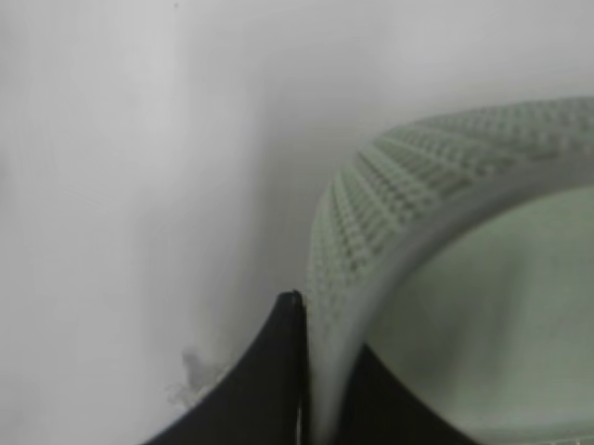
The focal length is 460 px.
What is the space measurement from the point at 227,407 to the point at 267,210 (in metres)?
0.133

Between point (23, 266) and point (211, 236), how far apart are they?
79mm

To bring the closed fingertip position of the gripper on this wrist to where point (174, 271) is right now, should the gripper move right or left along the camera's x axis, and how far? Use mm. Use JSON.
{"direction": "left", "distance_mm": 57}

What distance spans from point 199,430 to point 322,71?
15.1 centimetres

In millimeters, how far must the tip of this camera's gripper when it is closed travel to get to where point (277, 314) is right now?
20

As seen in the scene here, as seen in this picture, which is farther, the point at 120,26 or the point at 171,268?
the point at 171,268

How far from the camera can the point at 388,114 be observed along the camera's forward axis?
0.633 ft

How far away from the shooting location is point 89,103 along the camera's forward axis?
178 millimetres

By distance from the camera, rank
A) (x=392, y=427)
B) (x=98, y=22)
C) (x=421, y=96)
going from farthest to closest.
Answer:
1. (x=421, y=96)
2. (x=98, y=22)
3. (x=392, y=427)

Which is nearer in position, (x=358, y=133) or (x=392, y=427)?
(x=392, y=427)

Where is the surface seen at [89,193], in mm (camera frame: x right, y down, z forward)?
(-85, -6, 188)

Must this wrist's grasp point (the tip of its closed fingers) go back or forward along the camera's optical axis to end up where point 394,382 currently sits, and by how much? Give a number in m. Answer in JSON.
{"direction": "back", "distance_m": 0.042}

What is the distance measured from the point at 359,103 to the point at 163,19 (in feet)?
0.271

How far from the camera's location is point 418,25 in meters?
0.184

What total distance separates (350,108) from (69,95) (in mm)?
110

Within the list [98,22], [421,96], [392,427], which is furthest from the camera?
[421,96]

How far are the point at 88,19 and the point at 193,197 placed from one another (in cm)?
7.7

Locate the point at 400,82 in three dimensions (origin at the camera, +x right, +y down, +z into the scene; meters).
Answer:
(0.043, -0.052, 0.190)

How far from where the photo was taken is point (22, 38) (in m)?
0.169

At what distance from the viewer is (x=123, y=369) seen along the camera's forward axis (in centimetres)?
21.4

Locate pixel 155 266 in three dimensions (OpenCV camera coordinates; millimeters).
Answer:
(-62, 26, 201)

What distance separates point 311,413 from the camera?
9.6cm

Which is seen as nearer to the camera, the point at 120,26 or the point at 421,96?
the point at 120,26

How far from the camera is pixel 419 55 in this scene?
0.187 metres

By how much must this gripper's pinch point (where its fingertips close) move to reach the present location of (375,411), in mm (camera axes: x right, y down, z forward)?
(9, -1, -51)

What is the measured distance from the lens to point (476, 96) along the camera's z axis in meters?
0.195

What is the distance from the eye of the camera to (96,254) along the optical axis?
0.643 feet
